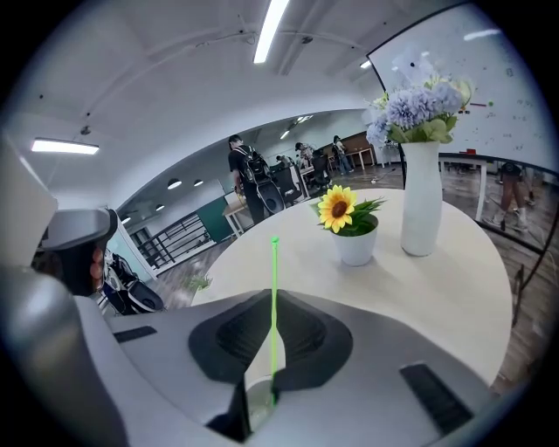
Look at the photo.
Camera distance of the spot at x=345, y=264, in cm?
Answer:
It's 29.4 cm away.
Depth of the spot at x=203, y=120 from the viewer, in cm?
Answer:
207.2 cm.
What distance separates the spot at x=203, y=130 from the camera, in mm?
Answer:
Roughly 2142 mm from the viewpoint.
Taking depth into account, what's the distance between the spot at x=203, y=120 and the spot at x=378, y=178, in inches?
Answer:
I get 166.4 in.
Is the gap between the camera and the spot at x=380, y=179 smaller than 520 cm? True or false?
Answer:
true
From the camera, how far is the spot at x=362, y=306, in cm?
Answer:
Maybe 19.0 cm.
